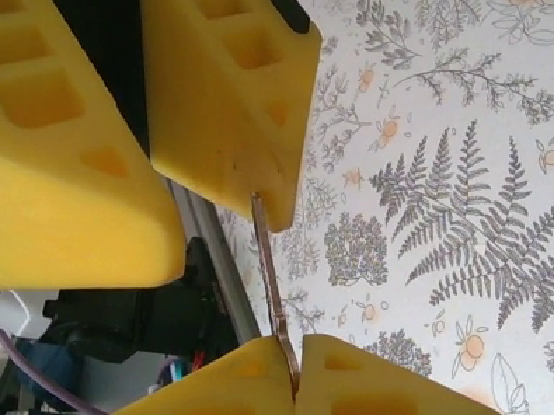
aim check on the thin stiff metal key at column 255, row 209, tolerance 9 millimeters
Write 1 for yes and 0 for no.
0
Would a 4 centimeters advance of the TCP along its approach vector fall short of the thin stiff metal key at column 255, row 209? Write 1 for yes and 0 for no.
0
